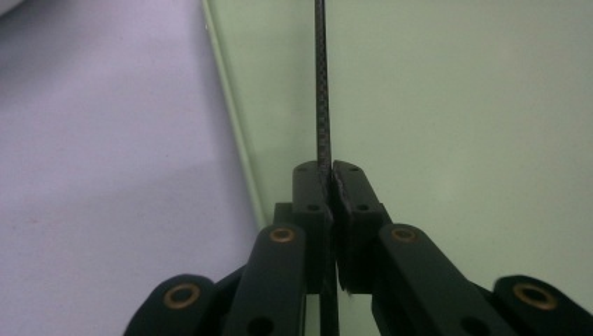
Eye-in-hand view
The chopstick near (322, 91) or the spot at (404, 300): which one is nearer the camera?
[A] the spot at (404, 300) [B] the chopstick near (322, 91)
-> A
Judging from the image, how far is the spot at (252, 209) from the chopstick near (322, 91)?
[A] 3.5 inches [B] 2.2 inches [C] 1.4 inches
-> B
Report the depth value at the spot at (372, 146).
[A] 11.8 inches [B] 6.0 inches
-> B
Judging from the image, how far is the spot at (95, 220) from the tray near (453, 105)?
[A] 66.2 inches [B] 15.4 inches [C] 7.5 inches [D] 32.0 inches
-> C
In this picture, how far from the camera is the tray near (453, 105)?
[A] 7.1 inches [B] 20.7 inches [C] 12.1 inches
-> A
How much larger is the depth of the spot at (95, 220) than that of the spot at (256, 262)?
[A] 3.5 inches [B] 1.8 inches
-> B
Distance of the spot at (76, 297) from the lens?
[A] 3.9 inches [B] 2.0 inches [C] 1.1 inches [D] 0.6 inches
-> A
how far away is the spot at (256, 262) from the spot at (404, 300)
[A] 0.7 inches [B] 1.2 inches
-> B
